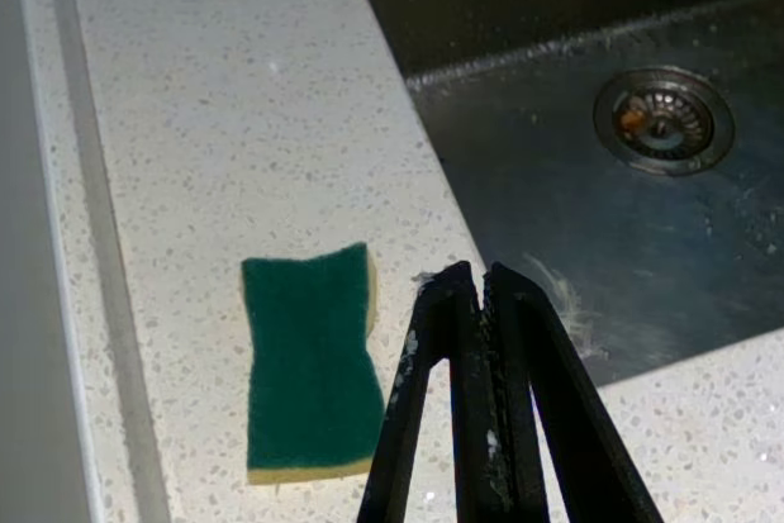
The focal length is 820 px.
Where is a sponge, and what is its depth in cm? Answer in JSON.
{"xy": [310, 359], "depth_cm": 34.0}
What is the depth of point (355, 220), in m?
0.38
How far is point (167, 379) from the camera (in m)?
0.35
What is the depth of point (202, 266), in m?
0.37
